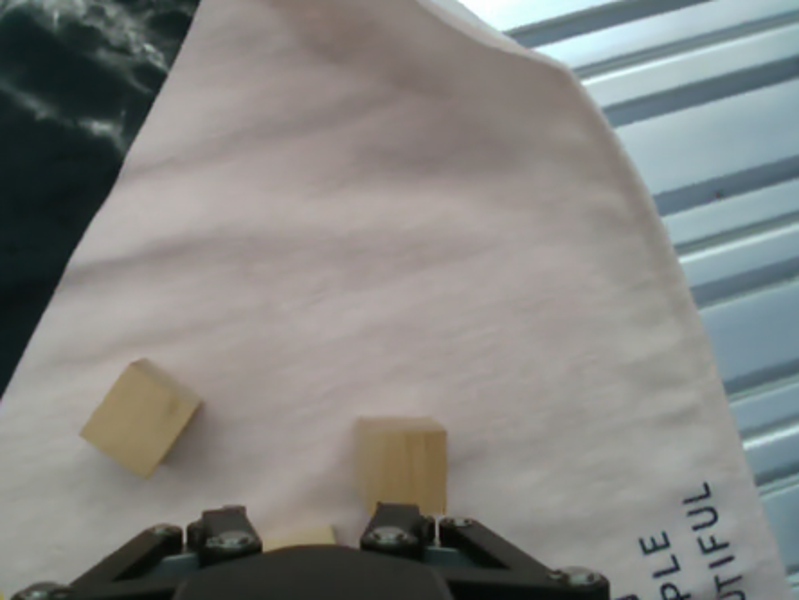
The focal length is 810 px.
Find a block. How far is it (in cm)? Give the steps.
Position in the image: (146, 409)
Endpoints: (108, 394), (175, 440)
Apparent size = sqrt((175 - 108)**2 + (440 - 394)**2) = 81 px
Physical size ~ 2.8 cm
Depth = focal length * physical size / apparent size = 810 * 2.8 / 81 = 28.0 cm
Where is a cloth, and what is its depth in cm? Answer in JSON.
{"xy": [375, 247], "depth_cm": 31.9}
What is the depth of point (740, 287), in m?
0.331
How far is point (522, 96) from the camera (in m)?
0.311
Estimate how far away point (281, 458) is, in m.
0.316
